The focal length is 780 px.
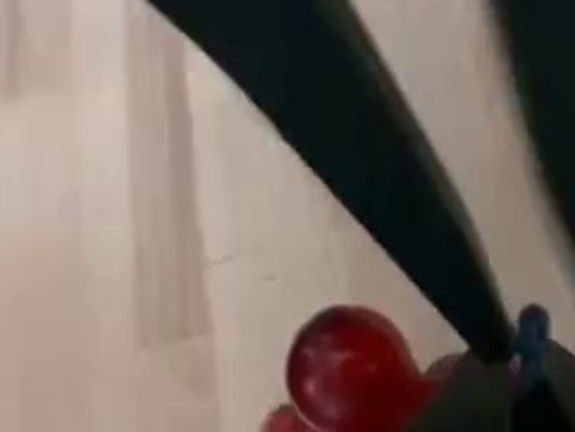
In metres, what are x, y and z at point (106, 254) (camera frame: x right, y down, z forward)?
(-0.056, 0.012, 0.262)

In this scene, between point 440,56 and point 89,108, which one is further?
point 89,108

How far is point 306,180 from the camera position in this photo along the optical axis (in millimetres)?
228

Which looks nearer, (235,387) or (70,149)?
(235,387)

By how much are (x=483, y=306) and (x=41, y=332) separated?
21.1 centimetres

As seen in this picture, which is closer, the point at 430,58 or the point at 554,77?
the point at 554,77

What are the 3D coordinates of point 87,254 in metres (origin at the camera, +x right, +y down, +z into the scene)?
(-0.063, 0.013, 0.266)

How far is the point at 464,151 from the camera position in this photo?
204 millimetres

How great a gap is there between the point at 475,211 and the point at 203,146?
0.305 ft

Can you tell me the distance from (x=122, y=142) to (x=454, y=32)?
11.7cm

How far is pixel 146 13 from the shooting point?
0.905 feet

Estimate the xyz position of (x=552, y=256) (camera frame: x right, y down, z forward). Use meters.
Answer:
(0.066, 0.010, 0.185)

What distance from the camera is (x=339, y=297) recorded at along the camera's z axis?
21.4cm

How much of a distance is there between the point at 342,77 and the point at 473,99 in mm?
138

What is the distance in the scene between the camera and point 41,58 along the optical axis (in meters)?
0.297

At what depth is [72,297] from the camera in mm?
265

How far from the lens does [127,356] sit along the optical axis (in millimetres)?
248

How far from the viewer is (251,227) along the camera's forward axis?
0.234 m

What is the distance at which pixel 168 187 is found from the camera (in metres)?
0.254

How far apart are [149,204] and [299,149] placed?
0.182m

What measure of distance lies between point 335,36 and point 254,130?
0.167m

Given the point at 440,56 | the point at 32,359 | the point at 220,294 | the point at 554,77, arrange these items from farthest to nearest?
the point at 32,359
the point at 220,294
the point at 440,56
the point at 554,77

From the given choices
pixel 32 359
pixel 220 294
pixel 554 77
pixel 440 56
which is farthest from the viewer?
pixel 32 359
